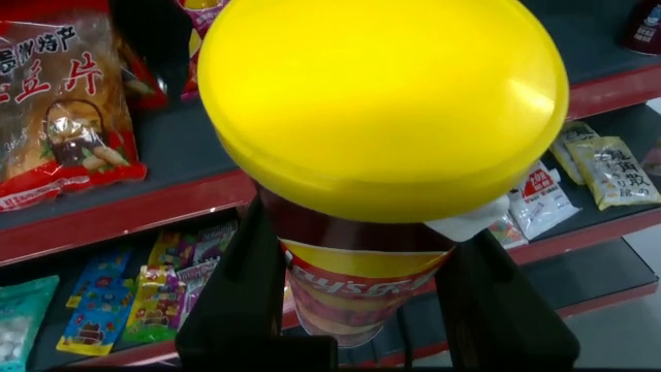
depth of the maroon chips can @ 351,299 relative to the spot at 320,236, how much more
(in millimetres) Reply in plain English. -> by 26 mm
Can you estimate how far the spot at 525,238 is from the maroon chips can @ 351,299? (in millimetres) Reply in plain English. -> Somewhere around 733 mm.
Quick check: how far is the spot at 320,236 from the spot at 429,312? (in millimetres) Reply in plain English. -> Roughly 1086 mm in a straight line.
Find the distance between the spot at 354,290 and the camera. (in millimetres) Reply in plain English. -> Close to 88 mm.
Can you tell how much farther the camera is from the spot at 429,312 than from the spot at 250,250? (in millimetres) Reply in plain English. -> 960 mm more distance.
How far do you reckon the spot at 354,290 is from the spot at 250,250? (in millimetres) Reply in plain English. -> Estimated: 29 mm.
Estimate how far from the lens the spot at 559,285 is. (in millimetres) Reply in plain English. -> It's roughly 1026 mm from the lens.
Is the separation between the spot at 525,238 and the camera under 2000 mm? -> Yes.
